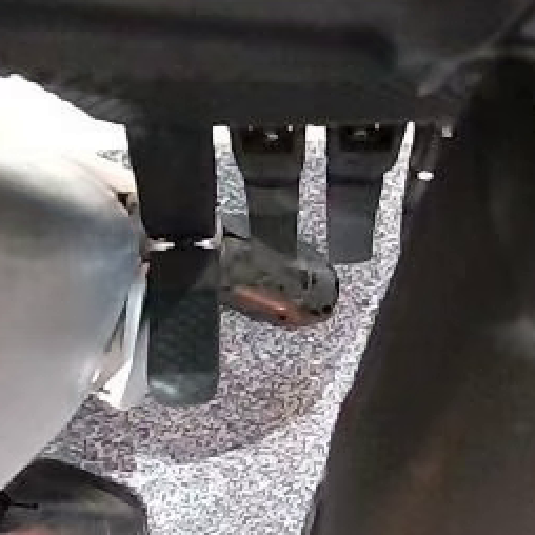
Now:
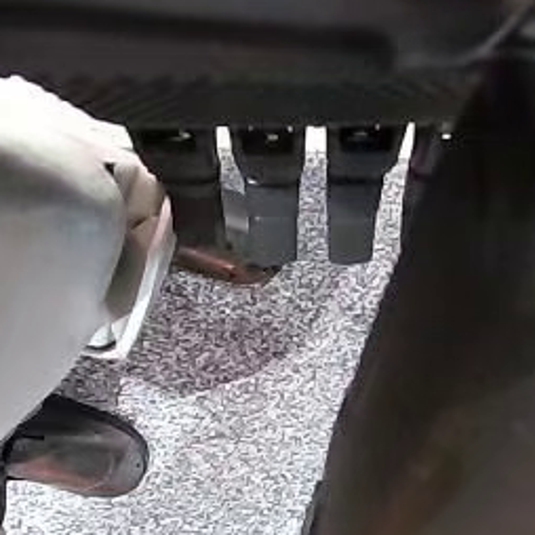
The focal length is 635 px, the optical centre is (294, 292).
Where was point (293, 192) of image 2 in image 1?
on the gripper
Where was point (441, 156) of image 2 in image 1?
on the gripper
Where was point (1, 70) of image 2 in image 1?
on the gripper
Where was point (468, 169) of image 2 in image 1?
on the gripper
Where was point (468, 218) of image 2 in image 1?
on the gripper
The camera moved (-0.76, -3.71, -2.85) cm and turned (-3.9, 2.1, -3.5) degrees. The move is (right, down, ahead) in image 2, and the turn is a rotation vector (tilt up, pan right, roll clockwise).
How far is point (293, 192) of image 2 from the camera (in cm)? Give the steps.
Same point in image 1: it moves with the camera, so can't triangulate
Estimated depth ~ 15.7 cm
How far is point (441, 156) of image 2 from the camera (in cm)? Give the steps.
Same point in image 1: it moves with the camera, so can't triangulate
Estimated depth ~ 6.6 cm
